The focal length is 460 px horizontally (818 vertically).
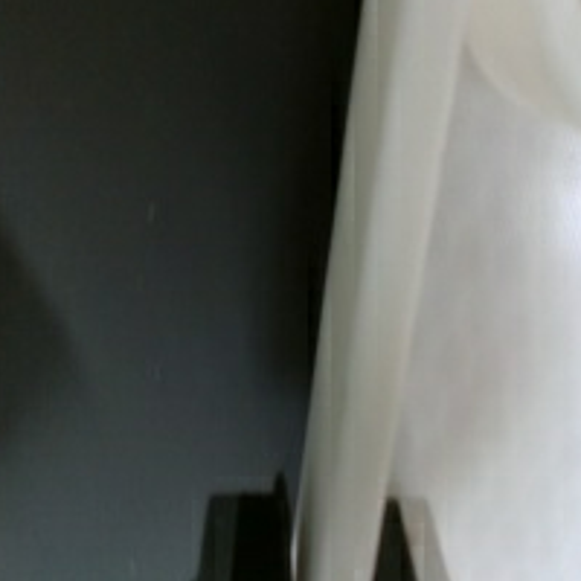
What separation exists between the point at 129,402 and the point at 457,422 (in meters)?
0.086

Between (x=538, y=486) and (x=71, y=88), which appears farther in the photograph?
(x=538, y=486)

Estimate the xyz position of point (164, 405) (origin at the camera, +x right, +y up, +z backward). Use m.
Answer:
(-0.031, -0.016, -0.113)

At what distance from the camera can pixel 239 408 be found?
11.2 cm

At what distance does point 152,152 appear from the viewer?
10.3 cm

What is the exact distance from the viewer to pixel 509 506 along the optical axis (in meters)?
0.127

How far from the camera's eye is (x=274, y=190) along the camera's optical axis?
10.3 cm

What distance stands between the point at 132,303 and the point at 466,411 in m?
0.088

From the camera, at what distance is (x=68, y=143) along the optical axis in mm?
104

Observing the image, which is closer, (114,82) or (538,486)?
(114,82)

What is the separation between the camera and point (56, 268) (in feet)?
0.359

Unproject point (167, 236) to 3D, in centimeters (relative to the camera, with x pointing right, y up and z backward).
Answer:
(-2.9, 0.7, -10.6)

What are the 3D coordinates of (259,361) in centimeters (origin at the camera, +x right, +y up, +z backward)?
(-0.7, -1.0, -11.0)

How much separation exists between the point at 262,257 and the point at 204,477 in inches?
1.42

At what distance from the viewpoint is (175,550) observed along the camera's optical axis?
0.119m

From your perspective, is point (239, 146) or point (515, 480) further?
point (515, 480)

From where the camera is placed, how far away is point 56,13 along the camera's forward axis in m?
0.100

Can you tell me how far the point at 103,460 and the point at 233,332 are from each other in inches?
1.56

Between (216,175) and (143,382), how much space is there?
35 millimetres

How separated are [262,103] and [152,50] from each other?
0.081ft

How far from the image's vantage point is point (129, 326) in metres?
0.110
